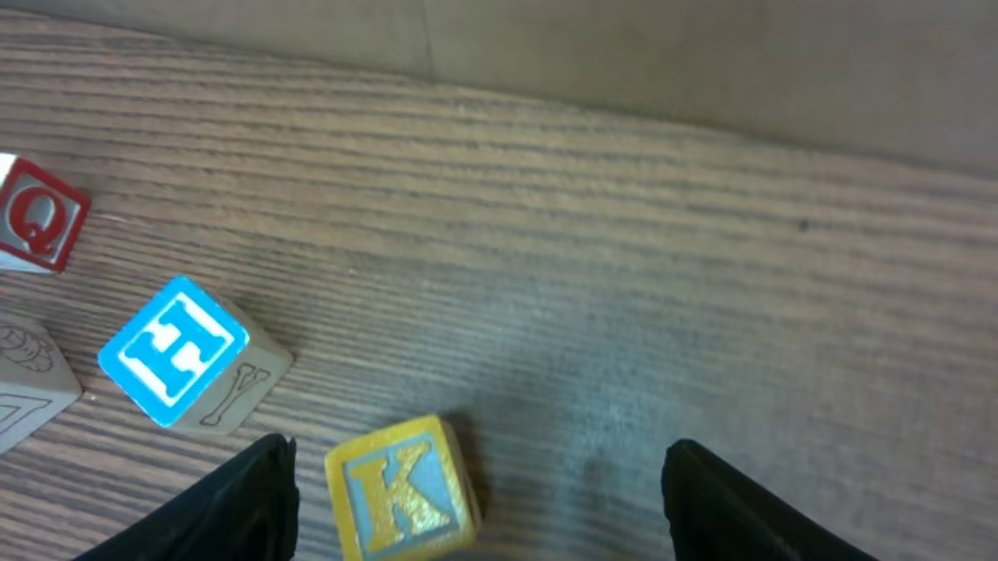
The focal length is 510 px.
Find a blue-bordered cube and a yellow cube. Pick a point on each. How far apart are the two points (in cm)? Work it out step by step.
Blue-bordered cube: pixel (192, 359), depth ≈ 13.0 cm
Yellow cube: pixel (396, 476), depth ≈ 12.3 cm
Offset across the image ≈ 6.1 cm
Depth offset = 13.0 - 12.3 = 0.7 cm
Straight-line distance = √(offset across the image² + depth offset²) = √(6.1² + 0.7²) = 6.1 cm
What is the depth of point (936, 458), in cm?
14.4
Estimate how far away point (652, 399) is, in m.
0.153
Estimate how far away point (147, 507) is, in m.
0.146
